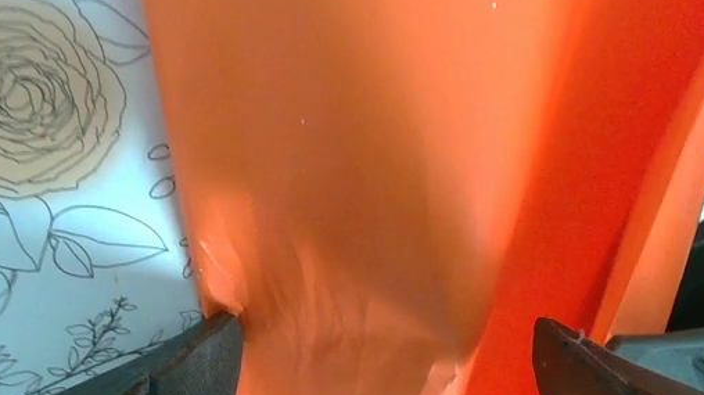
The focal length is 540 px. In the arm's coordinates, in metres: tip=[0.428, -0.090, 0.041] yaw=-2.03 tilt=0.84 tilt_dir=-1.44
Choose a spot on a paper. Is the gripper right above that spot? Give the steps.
Paper: pixel (358, 203)
Spot straight below the gripper: (364, 315)
Gap right in the image: about 0.001 m
Gap up in the image: about 0.033 m
Image right, in the arm's axes = (cos(yaw), sin(yaw)) = (cos(-2.03), sin(-2.03)) = (-0.443, -0.896)
Image up, in the arm's axes = (-sin(yaw), cos(yaw)) = (0.896, -0.443)
Move = gap right * image right + gap up * image up = 0.001 * (-0.443, -0.896) + 0.033 * (0.896, -0.443) = (0.029, -0.016) m
Target = tip + move = (0.428, -0.090) + (0.029, -0.016) = (0.457, -0.106) m
Distance to move = sqrt(0.029^2 + (-0.016)^2) = 0.033 m
Lined up (within 0.02 m)? 0.033 >= 0.02, so no
